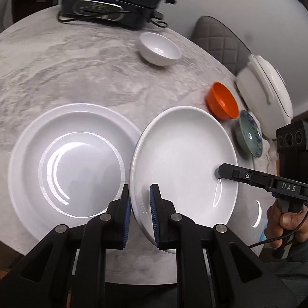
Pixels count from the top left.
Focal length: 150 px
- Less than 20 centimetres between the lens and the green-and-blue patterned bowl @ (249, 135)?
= no
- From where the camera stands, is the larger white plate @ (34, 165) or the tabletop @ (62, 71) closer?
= larger white plate
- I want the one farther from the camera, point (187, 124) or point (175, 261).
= point (175, 261)
